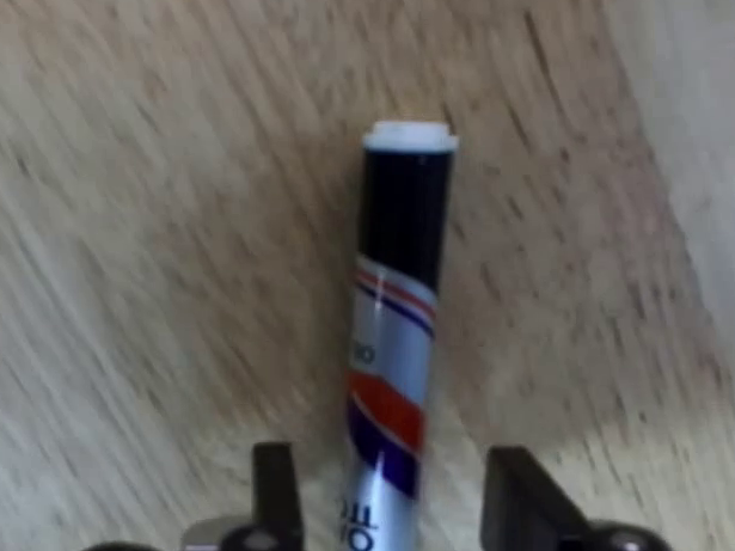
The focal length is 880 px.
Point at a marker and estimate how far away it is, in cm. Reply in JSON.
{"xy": [409, 147], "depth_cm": 15.3}
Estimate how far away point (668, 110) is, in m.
0.161
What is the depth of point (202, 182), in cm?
16.7
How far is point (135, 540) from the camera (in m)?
0.193
